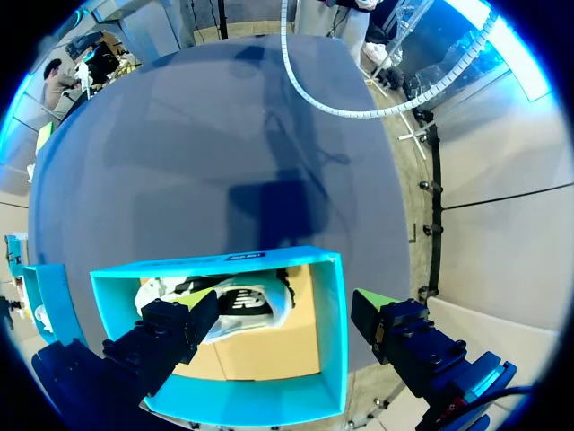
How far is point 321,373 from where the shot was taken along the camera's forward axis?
31.1 cm

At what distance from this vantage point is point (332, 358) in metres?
0.239

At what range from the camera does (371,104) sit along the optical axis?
1.265ft

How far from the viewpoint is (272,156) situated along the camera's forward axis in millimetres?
350

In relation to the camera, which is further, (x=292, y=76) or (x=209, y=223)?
(x=292, y=76)

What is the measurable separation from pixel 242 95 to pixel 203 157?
0.172 metres

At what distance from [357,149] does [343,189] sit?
0.103 m

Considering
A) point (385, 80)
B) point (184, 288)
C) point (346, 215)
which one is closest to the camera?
point (184, 288)

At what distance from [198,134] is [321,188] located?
0.278 metres

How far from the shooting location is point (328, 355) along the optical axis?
0.852 feet

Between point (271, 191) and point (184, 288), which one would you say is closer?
point (184, 288)

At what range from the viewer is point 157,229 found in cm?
31.7

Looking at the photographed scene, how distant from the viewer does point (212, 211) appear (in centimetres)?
33.1

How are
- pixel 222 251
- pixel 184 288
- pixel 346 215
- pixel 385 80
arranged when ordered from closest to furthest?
pixel 184 288, pixel 222 251, pixel 346 215, pixel 385 80

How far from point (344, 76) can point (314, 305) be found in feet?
1.842

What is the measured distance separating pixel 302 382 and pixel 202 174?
47.8 cm

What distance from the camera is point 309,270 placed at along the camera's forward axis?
1.096 ft

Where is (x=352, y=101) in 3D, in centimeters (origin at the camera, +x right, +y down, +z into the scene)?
(16.3, -28.9, 38.0)

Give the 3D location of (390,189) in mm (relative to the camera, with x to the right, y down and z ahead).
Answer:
(232, -66, 370)

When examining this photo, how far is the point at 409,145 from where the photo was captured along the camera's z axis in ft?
4.195

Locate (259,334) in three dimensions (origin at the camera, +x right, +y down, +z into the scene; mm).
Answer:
(-50, 219, 315)

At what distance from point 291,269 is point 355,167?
241 millimetres
